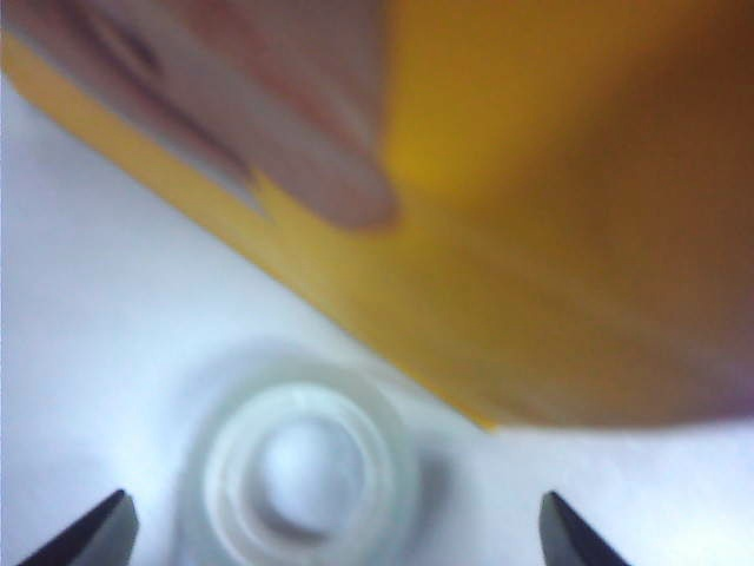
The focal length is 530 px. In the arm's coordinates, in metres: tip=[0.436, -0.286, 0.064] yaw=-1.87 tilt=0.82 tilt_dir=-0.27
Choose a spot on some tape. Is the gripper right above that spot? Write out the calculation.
Tape: at (309, 472)
Spot straight below the gripper: (349, 489)
Gap right in the image: about -0.009 m
Gap up in the image: about 0.003 m
Image right, in the arm's axes = (cos(yaw), sin(yaw)) = (cos(-1.87), sin(-1.87)) = (-0.295, -0.956)
Image up, in the arm's axes = (-sin(yaw), cos(yaw)) = (0.956, -0.295)
Move = gap right * image right + gap up * image up = -0.009 * (-0.295, -0.956) + 0.003 * (0.956, -0.295) = (0.006, 0.008) m
Target = tip + move = (0.436, -0.286) + (0.006, 0.008) = (0.442, -0.278) m
Distance to move = sqrt(0.006^2 + 0.008^2) = 0.010 m
Lined up (within 0.02 m)? 0.010 < 0.02, so yes
